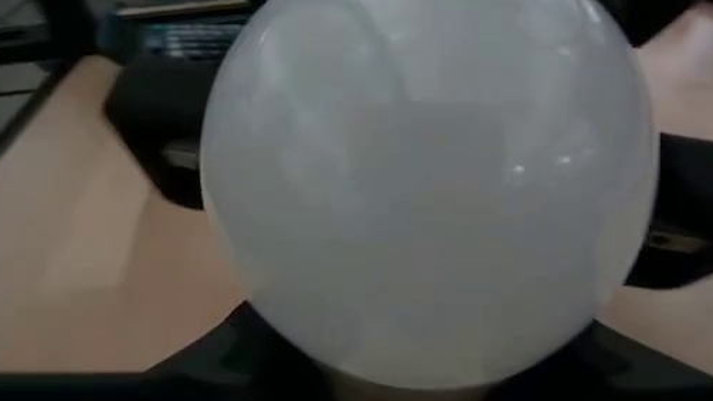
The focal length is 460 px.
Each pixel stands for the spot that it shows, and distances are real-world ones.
Q: What is the direct line distance between the spot at column 668, row 322 and the spot at column 138, row 97? A rough figure will do. Answer in a sentence.
A: The estimated distance from the spot at column 138, row 97 to the spot at column 668, row 322 is 22 cm.
Q: How far is the spot at column 159, row 302 away from the spot at column 33, row 245? A rough figure will do. Answer in a sentence.
A: From the spot at column 159, row 302 to the spot at column 33, row 245 it is 10 cm.
Q: If I'm looking through this camera, how far away is the spot at column 408, row 353? A rough figure will do. Answer in a sentence.
A: The spot at column 408, row 353 appears at a camera distance of 6 cm.
Q: How much distance separates the camera from the spot at column 33, row 245? A rough figure will do. Answer in a sentence.
A: The image puts the spot at column 33, row 245 at a depth of 25 cm.
Q: I need the actual distance from the spot at column 236, row 128 to the spot at column 3, row 190, not the on-screen one. A rough figure will do. Answer in a sentence.
A: The spot at column 236, row 128 and the spot at column 3, row 190 sit about 32 cm from each other.
